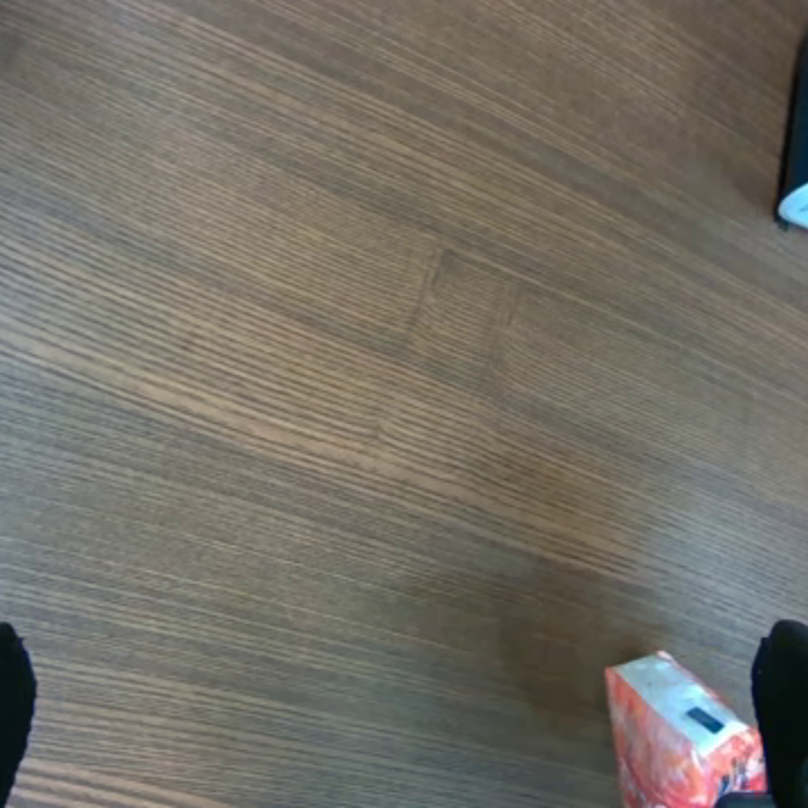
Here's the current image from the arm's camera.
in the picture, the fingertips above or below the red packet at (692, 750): Above.
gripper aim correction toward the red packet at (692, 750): Right 0.096 meters, down 0.131 meters.
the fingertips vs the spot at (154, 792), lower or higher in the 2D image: Higher.
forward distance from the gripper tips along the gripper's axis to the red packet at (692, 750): 0.091 meters.
